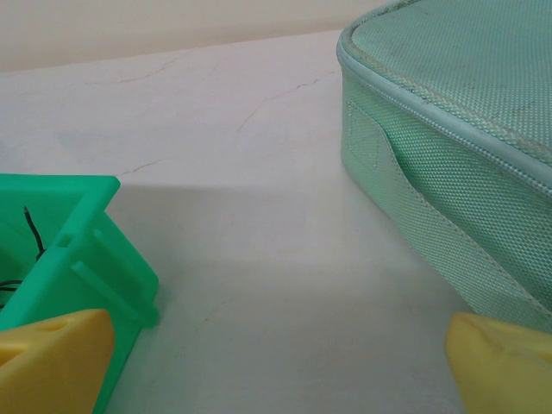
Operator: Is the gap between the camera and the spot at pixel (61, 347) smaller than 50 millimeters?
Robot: no
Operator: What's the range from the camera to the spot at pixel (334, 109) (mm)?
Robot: 288 millimeters
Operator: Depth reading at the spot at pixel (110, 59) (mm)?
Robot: 465 millimeters
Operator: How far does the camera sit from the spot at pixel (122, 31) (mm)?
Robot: 434 millimeters
